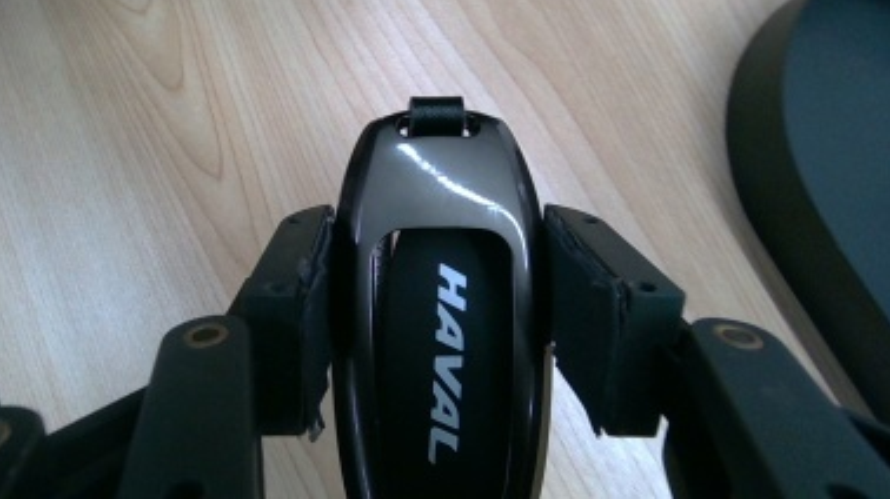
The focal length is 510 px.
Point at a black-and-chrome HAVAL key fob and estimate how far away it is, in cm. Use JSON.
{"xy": [441, 373], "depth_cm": 8.2}
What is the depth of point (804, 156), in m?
0.19
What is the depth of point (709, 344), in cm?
6.1
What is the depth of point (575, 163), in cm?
18.8
